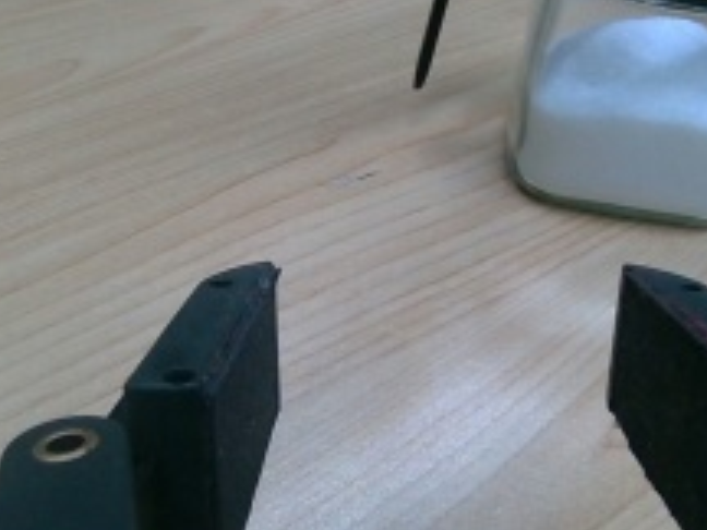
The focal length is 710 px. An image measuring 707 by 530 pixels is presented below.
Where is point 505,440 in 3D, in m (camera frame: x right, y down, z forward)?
(0.033, 0.038, 0.152)

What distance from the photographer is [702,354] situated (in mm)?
77

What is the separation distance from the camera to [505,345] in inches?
6.75

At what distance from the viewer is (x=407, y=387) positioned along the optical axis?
16.1 centimetres

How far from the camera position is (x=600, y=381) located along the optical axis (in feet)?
0.538

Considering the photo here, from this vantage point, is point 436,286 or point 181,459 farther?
point 436,286

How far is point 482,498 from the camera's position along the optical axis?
0.142 metres

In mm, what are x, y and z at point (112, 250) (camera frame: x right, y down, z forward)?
(-64, -4, 191)

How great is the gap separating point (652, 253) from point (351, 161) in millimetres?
94

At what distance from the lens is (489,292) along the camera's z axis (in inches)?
7.26

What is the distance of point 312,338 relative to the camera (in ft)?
0.562

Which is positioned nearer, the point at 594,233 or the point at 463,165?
the point at 594,233

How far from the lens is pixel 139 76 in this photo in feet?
0.843

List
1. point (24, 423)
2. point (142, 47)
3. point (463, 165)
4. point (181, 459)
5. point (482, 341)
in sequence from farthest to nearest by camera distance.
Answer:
point (142, 47) → point (463, 165) → point (482, 341) → point (24, 423) → point (181, 459)

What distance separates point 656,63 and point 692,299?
11.3cm
